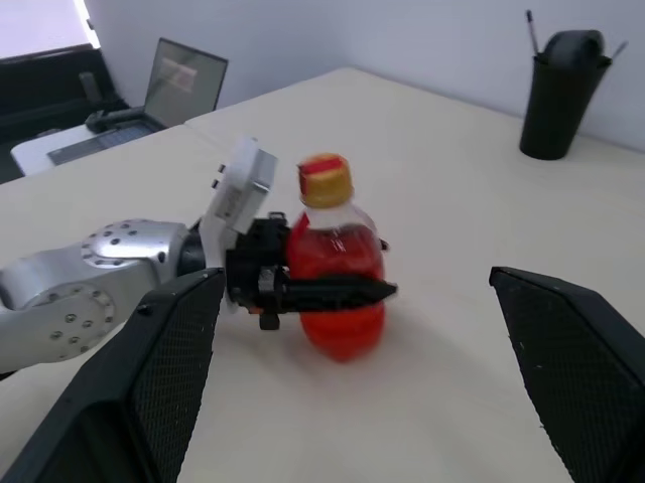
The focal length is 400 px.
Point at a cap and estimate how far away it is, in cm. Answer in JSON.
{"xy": [326, 177], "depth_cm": 21.6}
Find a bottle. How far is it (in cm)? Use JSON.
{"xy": [338, 266], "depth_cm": 24.0}
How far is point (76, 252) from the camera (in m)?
0.246
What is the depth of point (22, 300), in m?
0.216
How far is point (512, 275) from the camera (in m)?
0.095
